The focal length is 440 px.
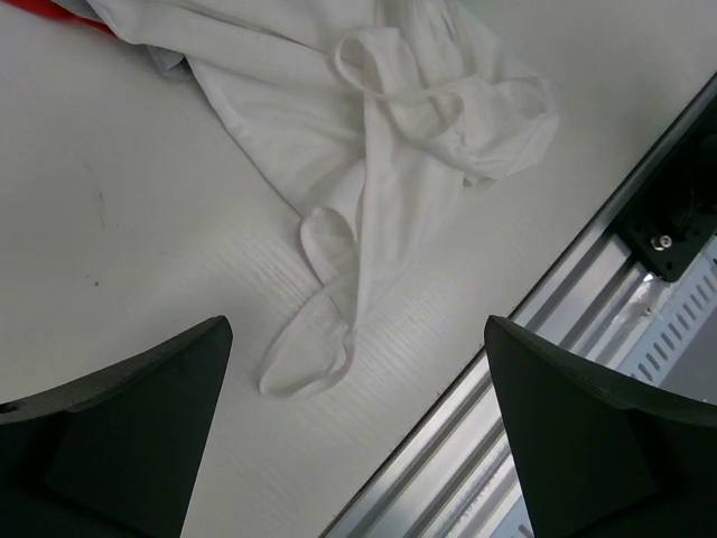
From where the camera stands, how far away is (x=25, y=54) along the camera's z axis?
0.248 m

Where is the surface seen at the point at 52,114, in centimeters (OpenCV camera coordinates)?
(-17.7, -9.2, 24.9)

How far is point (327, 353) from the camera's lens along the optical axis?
28.0 centimetres

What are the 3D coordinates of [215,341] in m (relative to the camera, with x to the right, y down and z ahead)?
(-0.046, 0.020, 0.138)

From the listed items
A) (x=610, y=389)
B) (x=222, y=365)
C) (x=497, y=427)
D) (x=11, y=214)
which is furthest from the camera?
(x=497, y=427)

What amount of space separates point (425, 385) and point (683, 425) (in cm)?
24.1

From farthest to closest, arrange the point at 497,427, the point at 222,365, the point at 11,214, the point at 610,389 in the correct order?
the point at 497,427, the point at 11,214, the point at 222,365, the point at 610,389

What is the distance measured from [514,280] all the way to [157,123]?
25.9cm

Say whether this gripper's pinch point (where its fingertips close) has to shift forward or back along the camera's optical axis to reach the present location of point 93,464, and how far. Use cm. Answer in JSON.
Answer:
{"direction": "back", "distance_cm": 7.3}

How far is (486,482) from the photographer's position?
299 mm

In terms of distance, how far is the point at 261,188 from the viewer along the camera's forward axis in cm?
27.7

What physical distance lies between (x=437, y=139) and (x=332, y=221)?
81 mm

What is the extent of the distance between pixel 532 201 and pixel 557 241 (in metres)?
0.036

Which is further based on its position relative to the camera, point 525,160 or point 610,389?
point 525,160

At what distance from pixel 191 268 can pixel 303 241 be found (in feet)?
0.226

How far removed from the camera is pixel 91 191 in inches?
9.91

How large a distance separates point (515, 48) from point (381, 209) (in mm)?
176

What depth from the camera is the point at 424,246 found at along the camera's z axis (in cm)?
29.8

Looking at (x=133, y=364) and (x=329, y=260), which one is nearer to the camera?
(x=133, y=364)

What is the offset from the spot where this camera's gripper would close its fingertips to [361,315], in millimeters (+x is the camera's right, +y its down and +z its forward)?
(2, 8, 133)

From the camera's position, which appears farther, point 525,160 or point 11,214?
point 525,160

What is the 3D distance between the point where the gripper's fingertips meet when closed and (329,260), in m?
0.133

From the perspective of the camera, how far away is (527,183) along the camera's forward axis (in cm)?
32.7

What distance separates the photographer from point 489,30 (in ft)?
1.071

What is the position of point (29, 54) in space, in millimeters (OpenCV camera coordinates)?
(-189, -126, 248)

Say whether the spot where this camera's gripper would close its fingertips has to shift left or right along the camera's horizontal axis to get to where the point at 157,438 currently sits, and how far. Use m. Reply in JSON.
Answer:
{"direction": "left", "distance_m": 0.045}

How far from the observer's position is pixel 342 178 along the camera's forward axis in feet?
0.906
